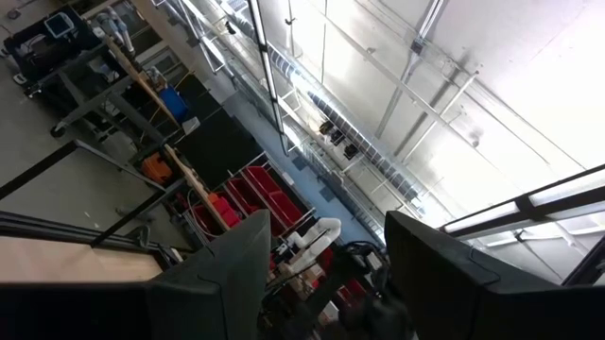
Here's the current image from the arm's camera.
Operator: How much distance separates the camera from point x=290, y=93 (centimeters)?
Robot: Close to 440.5 cm.
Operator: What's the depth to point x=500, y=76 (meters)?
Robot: About 1.967 m from the camera.
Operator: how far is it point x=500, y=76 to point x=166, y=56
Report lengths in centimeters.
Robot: About 382.2 cm.
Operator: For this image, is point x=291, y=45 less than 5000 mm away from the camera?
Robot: Yep.
